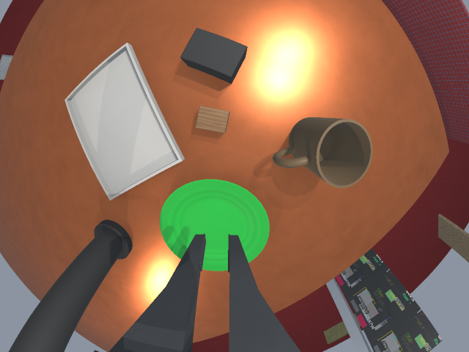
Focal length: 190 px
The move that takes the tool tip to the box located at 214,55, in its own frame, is 0 in left, 6 in up and 6 in forward.
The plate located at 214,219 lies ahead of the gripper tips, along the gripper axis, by 6 in.
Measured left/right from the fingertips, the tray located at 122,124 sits 7 in left.
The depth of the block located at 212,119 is 9 in.
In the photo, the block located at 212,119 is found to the left of the gripper.
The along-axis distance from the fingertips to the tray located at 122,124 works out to 7 in.
